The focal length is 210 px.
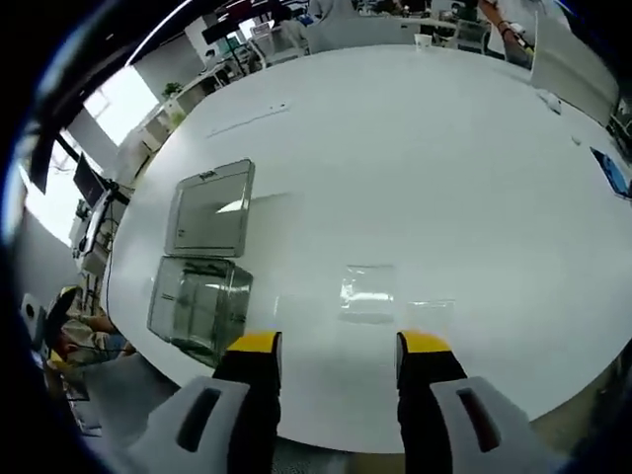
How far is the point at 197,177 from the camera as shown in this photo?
0.815ft

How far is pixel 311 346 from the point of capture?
0.186 m

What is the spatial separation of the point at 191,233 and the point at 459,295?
0.334m

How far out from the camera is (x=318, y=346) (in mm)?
185

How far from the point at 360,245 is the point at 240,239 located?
0.131 meters

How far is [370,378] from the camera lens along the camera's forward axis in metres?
0.159

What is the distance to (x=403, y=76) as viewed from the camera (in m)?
0.387

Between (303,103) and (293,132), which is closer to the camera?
(293,132)

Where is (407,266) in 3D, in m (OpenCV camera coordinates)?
(0.076, 0.026, 0.198)

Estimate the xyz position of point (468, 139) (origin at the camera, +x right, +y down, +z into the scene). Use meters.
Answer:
(0.218, -0.161, 0.250)

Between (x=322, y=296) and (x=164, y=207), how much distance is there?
457 millimetres

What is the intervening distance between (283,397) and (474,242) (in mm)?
261

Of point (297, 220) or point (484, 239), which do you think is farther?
point (297, 220)

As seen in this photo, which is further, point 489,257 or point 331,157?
point 331,157

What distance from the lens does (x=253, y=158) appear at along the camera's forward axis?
34.5cm

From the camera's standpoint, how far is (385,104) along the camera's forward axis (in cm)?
33.2

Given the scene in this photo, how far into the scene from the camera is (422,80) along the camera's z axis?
0.364 m
